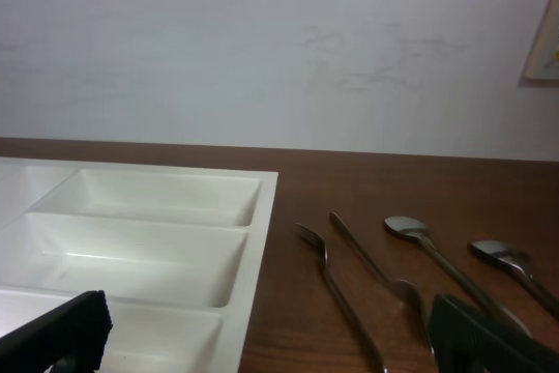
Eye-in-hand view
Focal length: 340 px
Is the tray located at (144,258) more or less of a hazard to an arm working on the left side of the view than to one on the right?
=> More
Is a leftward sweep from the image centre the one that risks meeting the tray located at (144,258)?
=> Yes
